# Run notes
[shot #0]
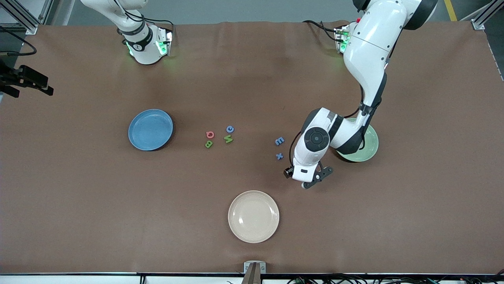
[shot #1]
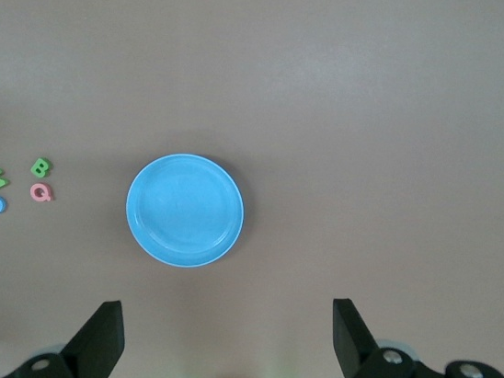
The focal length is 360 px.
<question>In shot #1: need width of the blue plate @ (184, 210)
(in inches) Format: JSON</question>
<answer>{"value_in": 7.8}</answer>
